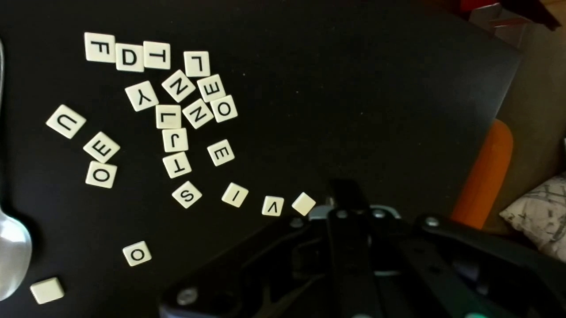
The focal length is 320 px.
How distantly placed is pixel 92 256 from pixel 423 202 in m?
0.339

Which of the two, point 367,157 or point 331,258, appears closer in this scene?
point 331,258

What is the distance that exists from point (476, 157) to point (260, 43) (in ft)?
0.933

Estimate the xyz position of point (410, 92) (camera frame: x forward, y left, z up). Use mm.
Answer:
(328, -127, 70)

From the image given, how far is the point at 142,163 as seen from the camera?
0.265 metres

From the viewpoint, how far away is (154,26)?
9.49 inches

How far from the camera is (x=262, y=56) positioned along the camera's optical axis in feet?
0.894

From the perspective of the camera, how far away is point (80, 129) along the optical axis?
244 millimetres

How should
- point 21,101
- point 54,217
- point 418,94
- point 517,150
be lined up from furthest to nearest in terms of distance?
1. point 517,150
2. point 418,94
3. point 54,217
4. point 21,101

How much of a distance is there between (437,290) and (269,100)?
22.9cm

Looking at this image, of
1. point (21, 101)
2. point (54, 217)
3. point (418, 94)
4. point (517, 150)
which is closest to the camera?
point (21, 101)

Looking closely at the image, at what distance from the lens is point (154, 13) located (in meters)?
0.239

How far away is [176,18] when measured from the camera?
244mm

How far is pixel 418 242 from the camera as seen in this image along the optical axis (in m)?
0.101

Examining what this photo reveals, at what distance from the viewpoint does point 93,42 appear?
231 mm

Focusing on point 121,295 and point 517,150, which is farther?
point 517,150

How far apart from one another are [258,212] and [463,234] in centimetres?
21.9

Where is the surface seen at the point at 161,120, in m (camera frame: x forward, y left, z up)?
(0.259, 0.099, 0.033)

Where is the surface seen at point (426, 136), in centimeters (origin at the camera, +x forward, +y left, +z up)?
(35.0, -15.2, 2.7)

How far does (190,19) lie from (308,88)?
0.367 ft

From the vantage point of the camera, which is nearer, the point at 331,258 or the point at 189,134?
the point at 331,258

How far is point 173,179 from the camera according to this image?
0.907 ft

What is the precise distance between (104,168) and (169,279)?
0.118 m
